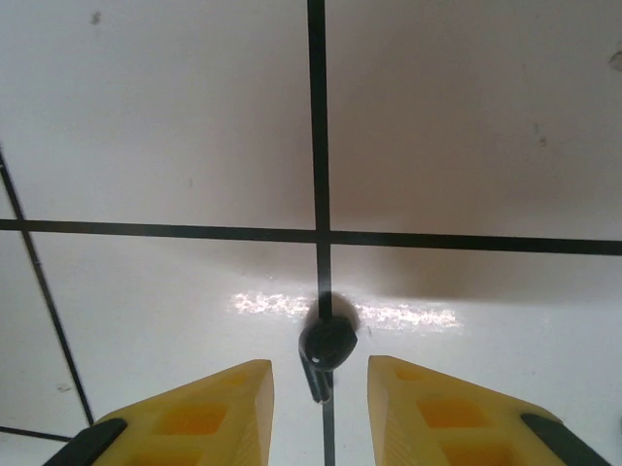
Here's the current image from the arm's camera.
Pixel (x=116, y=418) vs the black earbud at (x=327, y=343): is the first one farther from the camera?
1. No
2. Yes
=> 1
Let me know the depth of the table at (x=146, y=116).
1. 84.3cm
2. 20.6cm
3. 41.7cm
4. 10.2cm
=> 4
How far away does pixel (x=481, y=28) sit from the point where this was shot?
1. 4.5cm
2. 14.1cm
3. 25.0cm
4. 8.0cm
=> 4
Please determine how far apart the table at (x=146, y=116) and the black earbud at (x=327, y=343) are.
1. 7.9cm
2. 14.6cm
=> 1
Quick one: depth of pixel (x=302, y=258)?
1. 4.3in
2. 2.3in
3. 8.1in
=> 1
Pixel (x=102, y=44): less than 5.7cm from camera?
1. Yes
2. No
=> 2
